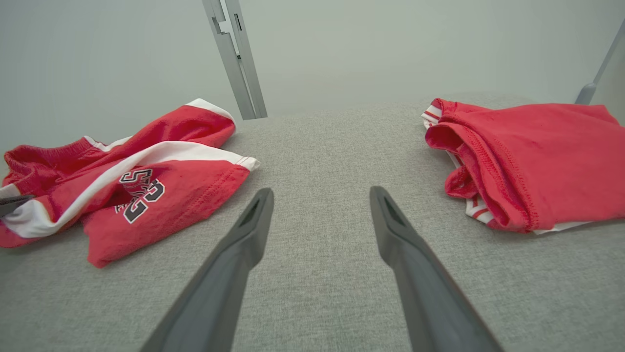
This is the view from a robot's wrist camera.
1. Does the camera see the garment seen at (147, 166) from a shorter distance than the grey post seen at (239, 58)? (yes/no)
yes
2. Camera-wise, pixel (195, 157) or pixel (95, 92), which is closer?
pixel (195, 157)
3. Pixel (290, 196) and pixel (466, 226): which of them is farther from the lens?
pixel (290, 196)
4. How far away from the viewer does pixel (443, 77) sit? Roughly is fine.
~64 cm
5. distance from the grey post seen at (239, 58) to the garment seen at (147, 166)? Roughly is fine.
~50 cm
